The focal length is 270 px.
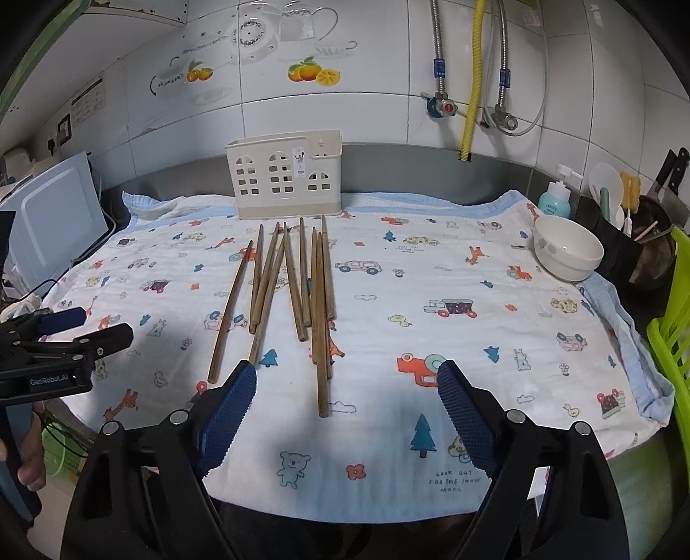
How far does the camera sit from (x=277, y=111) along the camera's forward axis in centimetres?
42.4

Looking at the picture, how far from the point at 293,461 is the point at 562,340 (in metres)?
0.291

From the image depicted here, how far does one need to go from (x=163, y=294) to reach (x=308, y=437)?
0.869ft

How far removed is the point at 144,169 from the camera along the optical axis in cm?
47.1

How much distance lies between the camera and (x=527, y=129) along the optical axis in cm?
36.4

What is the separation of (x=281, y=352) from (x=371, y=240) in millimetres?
220

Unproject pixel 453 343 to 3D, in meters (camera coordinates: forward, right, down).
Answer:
(0.229, 0.101, 0.046)

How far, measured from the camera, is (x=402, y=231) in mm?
399

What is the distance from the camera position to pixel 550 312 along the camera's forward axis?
252mm

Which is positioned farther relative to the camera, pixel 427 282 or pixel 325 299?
pixel 427 282

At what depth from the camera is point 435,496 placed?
12.7 centimetres

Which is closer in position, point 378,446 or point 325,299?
point 378,446

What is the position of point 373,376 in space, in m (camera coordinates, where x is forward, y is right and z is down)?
(0.206, 0.024, 0.067)

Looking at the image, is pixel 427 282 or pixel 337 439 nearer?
pixel 337 439

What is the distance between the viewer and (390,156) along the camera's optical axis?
0.467 metres

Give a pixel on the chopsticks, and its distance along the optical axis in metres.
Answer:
[296, 293], 0.280 metres

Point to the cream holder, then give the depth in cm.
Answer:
[286,181], 40.4 cm

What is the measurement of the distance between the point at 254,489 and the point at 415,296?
9.33 inches

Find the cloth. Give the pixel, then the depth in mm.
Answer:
[453,267], 321 mm

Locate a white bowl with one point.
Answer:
(566,250)

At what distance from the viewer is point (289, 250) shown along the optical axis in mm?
350
